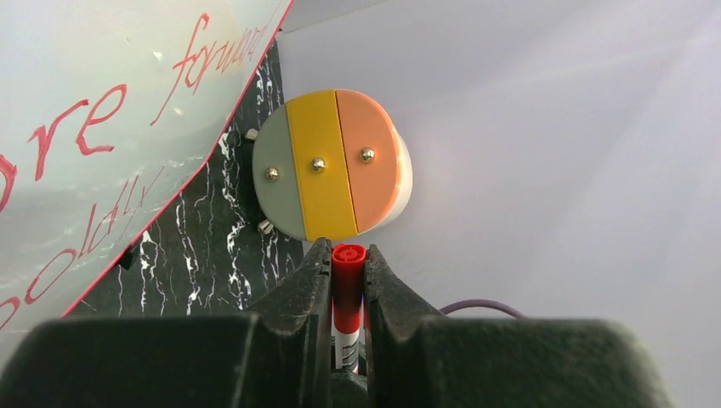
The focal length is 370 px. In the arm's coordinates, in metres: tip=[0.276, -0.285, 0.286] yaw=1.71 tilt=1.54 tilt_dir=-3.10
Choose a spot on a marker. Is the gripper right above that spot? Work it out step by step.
Marker: pixel (349, 254)
Going straight down, the gripper lands at: (37, 295)
Error right in the picture: about -0.016 m (measured in the arm's xy plane; from this camera angle, the point appears right of the landing spot)
Error up in the picture: about -0.010 m (measured in the arm's xy plane; from this camera angle, the point appears above the landing spot)
Picture right, in the arm's axes = (cos(yaw), sin(yaw)) = (cos(1.71), sin(1.71)) = (-0.139, 0.990)
Picture up, in the arm's axes = (-sin(yaw), cos(yaw)) = (-0.990, -0.139)
Move = error right * picture right + error up * picture up = -0.016 * (-0.139, 0.990) + (-0.010) * (-0.990, -0.139) = (0.012, -0.014) m
Target = tip + move = (0.276, -0.285) + (0.012, -0.014) = (0.288, -0.299) m
Distance to move = sqrt(0.012^2 + (-0.014)^2) = 0.018 m
Lined up (within 0.02 m)? 0.018 < 0.02, so yes
